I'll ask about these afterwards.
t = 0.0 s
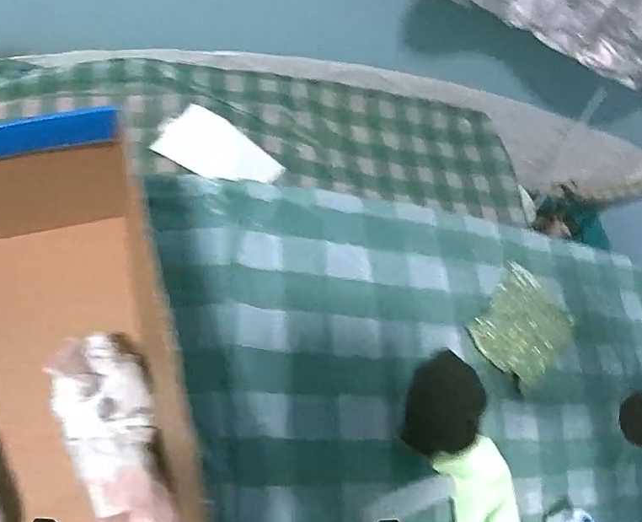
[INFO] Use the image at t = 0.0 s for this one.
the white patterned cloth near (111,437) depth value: 236 mm.
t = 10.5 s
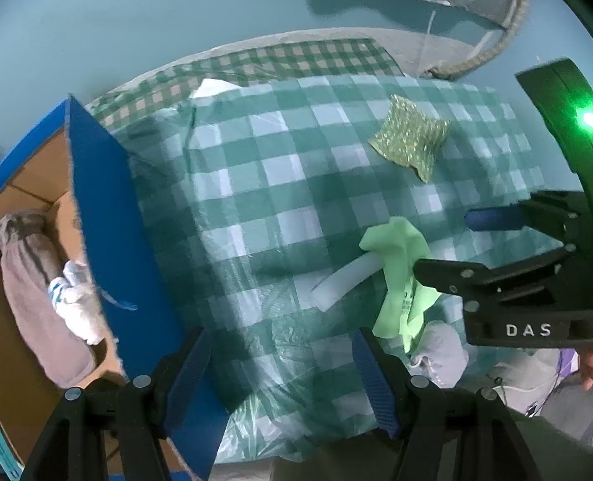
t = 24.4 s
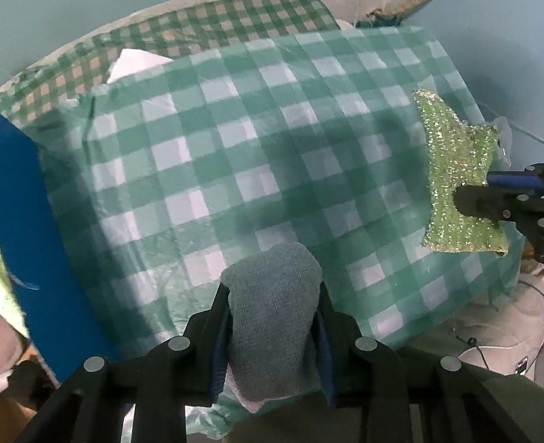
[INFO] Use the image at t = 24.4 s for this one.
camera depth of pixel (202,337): 84 mm.
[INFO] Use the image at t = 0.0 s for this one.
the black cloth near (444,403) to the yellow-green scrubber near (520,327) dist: 128 mm.
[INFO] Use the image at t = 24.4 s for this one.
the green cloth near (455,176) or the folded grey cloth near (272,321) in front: The folded grey cloth.
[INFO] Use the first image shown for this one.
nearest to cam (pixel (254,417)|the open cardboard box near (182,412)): The open cardboard box near (182,412).
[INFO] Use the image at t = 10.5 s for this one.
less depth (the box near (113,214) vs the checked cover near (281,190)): The box.
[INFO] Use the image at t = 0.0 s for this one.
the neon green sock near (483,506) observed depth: 316 mm.
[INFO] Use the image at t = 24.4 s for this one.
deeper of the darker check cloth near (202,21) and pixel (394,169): The darker check cloth near (202,21).
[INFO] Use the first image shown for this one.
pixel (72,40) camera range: 769 mm.
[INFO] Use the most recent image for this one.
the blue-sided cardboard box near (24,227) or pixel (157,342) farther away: Pixel (157,342).
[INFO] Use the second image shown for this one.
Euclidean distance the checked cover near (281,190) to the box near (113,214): 149 mm.
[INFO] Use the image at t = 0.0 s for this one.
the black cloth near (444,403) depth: 321 mm.
